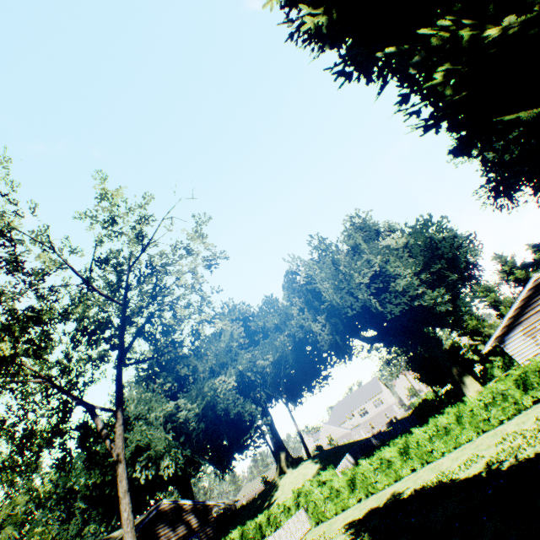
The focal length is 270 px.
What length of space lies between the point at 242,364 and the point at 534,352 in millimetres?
31483

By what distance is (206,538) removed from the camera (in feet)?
75.6

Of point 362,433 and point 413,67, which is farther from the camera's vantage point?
point 362,433

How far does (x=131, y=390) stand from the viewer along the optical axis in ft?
125

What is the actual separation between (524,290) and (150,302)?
26676 mm

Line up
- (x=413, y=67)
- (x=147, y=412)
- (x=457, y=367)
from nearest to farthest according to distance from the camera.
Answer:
(x=413, y=67)
(x=457, y=367)
(x=147, y=412)

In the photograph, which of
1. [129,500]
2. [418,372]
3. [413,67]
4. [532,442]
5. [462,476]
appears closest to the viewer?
[413,67]

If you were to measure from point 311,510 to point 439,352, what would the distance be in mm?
21328

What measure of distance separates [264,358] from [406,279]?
2587 cm

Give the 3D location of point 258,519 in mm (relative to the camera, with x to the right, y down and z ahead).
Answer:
(-1233, 26996, 29234)

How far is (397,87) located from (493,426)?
19745mm

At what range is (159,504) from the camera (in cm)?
2170

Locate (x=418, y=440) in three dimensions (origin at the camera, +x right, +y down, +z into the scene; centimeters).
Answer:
(997, 1138, 1808)

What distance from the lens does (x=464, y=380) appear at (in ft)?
94.7

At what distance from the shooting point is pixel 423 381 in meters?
50.9

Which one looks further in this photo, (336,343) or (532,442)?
(336,343)

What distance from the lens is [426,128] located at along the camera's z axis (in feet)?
22.8

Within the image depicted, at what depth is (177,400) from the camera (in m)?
36.9

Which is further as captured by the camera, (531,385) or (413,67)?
(531,385)

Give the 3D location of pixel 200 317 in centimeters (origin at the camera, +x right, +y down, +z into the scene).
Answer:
(-479, 328, 1858)

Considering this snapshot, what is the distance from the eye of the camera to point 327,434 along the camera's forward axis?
68188 mm

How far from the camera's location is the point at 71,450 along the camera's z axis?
634 inches

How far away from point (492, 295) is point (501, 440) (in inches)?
1474
